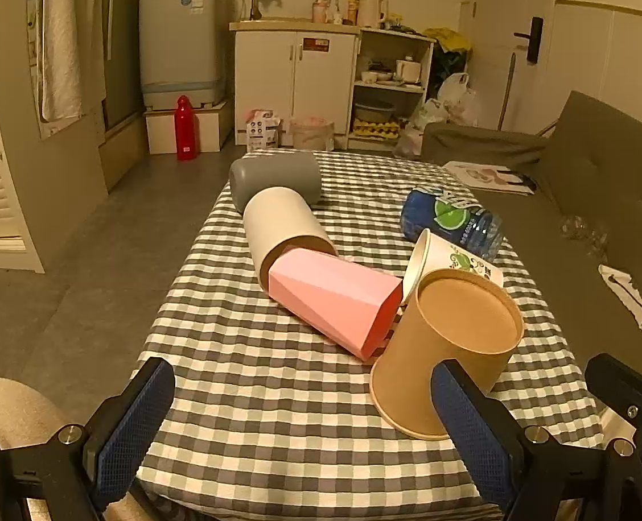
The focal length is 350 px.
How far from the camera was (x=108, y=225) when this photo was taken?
51.68 inches

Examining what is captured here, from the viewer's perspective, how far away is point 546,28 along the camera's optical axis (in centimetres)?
116.0

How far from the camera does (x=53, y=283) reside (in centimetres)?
99.0

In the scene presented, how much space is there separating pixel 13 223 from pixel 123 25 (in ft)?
4.122

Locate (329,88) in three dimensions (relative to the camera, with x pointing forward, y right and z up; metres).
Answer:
(1.947, 0.064, 1.044)

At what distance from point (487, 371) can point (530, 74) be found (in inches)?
72.95

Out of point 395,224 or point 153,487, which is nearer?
point 153,487

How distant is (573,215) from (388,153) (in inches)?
54.30

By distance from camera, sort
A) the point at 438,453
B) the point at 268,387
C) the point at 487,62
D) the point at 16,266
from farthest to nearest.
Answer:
the point at 487,62
the point at 16,266
the point at 268,387
the point at 438,453

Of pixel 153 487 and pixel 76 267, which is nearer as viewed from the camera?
pixel 153 487

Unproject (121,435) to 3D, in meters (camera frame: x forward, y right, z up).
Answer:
(0.068, -0.048, -0.043)

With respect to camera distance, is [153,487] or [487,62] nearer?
[153,487]

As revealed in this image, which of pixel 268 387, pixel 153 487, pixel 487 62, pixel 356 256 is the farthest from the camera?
pixel 487 62

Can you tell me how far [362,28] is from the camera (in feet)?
5.778

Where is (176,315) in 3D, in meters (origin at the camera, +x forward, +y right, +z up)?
(0.284, -0.125, -0.048)

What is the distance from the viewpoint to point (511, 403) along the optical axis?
235mm

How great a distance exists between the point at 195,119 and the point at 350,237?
1.854m

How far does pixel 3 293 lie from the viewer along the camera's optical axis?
2.950 ft

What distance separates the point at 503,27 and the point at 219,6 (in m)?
1.675

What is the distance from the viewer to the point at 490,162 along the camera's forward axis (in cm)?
126.9

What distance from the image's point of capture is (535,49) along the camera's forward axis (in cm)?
126.7

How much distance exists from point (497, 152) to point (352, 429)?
1.370 metres

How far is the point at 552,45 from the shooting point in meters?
1.152
